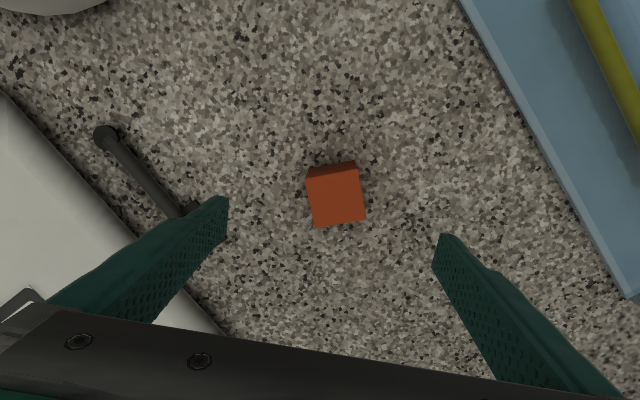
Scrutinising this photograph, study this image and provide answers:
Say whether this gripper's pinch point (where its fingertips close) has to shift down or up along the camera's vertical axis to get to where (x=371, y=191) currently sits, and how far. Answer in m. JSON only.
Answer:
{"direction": "up", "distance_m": 0.029}

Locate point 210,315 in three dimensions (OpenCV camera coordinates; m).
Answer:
(-0.134, 0.141, 0.412)

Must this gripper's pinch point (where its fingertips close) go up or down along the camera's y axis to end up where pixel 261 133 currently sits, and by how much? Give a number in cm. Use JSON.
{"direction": "up", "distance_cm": 8.9}

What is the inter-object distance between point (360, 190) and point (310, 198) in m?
0.047

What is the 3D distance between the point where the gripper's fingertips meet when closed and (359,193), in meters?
0.109

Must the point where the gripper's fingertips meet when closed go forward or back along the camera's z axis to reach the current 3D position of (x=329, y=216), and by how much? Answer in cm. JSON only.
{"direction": "forward", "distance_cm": 10.9}

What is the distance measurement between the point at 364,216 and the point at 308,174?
0.217ft

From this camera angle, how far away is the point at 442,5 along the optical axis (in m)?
0.308

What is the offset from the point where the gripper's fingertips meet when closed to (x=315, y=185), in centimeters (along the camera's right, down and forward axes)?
(-1.1, -3.4, 10.2)

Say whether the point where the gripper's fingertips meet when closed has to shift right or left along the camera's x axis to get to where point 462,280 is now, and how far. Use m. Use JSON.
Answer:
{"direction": "right", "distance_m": 0.062}

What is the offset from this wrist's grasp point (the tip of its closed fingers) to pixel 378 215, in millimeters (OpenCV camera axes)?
(56, -3, 159)

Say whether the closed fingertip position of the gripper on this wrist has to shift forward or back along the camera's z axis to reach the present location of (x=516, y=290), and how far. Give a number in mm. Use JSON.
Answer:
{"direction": "back", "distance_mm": 64}

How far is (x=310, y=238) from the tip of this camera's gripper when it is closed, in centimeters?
17.3

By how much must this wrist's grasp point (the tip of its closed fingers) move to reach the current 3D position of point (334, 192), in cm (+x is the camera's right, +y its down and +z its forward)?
(0.6, -2.7, 10.3)

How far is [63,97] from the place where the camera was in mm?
347

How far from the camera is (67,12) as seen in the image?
0.302 meters

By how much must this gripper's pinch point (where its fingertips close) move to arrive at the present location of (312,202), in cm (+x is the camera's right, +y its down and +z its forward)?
(-1.4, -1.8, 10.6)

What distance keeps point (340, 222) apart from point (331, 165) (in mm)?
62

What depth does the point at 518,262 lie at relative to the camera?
0.374m

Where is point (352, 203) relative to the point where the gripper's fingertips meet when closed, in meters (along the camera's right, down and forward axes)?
(0.023, -0.017, 0.105)
